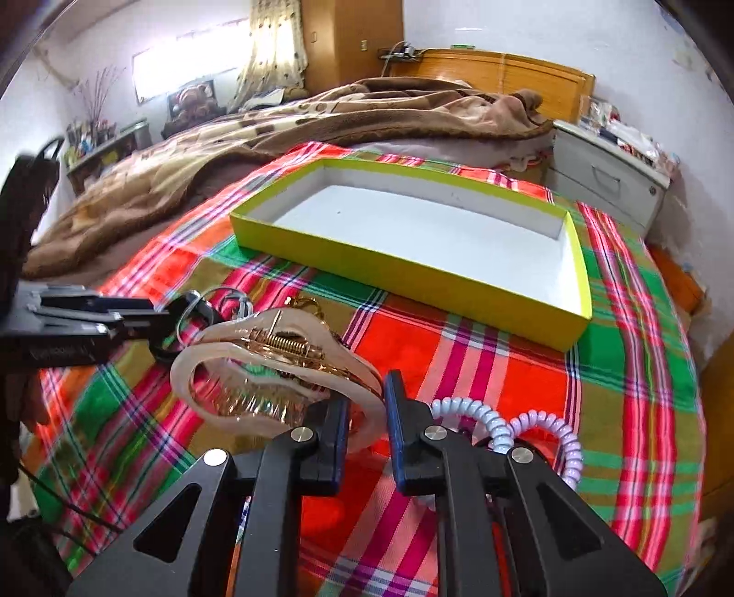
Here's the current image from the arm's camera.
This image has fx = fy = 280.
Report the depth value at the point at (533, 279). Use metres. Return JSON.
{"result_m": 0.19}
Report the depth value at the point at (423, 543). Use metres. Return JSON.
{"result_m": 0.09}
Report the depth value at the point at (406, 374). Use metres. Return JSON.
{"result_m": 0.14}
